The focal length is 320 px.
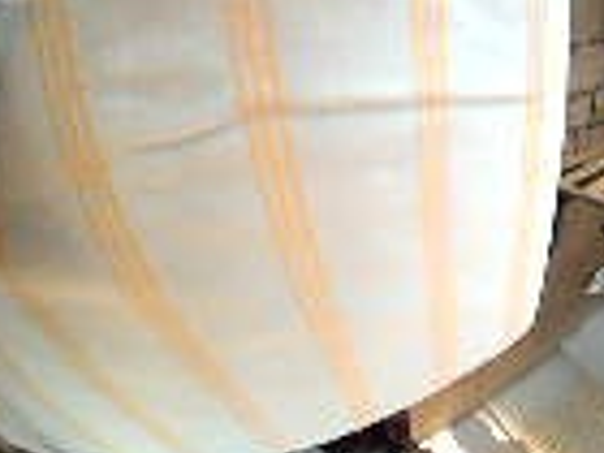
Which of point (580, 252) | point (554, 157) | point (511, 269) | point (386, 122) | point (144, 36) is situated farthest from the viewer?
point (580, 252)

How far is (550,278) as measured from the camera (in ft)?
5.746

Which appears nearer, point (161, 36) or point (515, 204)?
point (161, 36)

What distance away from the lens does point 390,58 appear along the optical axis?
0.102m

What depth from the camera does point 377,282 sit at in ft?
0.530

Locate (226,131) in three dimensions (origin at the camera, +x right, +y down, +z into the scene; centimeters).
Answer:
(-2.5, -2.9, 10.7)

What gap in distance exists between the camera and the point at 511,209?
161mm

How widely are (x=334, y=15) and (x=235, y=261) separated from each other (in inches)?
3.85

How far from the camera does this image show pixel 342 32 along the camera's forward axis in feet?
0.309

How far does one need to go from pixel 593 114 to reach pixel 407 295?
5.384 feet

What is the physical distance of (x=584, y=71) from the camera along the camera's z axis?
92.8cm

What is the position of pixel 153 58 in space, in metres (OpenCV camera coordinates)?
(-0.048, -0.045, 0.090)

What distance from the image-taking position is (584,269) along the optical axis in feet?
6.246

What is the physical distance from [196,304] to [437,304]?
0.410 ft

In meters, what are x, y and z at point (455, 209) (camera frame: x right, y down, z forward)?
(0.072, -0.005, 0.149)

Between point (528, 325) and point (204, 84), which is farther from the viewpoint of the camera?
point (528, 325)

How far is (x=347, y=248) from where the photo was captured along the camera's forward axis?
145 millimetres

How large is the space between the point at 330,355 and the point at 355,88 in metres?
0.141

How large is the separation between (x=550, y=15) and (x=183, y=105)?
164 millimetres

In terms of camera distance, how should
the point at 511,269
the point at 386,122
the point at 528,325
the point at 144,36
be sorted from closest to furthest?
the point at 144,36
the point at 386,122
the point at 511,269
the point at 528,325

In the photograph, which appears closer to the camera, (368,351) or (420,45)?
(420,45)

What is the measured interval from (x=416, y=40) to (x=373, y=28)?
18 millimetres

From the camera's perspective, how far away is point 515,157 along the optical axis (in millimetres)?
142
